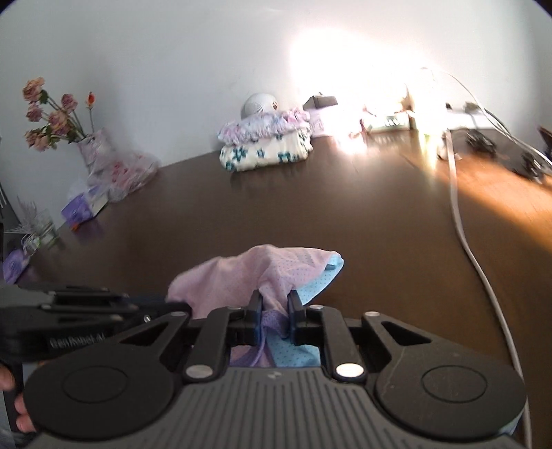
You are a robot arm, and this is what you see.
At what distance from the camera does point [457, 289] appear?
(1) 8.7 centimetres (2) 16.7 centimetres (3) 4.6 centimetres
2

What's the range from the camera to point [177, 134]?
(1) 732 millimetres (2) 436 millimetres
1

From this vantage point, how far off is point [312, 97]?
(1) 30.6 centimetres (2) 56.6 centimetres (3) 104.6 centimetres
2

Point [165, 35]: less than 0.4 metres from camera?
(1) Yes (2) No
2

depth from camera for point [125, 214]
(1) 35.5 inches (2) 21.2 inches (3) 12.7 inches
2

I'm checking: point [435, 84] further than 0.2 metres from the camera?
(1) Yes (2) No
1

